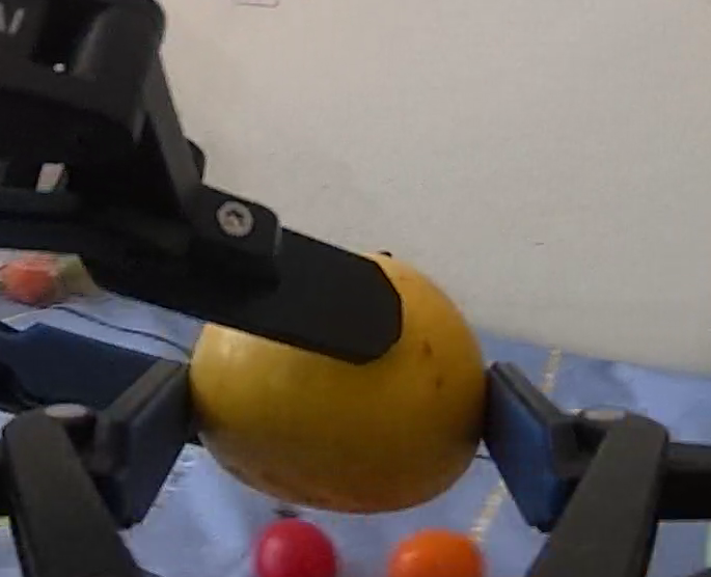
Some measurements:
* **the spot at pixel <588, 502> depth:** 7.7 centimetres.
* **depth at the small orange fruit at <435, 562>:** 25.3 centimetres.
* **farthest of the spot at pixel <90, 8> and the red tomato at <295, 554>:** The red tomato at <295, 554>.
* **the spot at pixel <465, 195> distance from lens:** 45.1 centimetres.
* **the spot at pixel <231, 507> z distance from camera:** 30.6 centimetres.
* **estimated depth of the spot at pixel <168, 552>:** 27.5 centimetres.
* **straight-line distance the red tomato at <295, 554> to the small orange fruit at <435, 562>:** 4.7 centimetres.
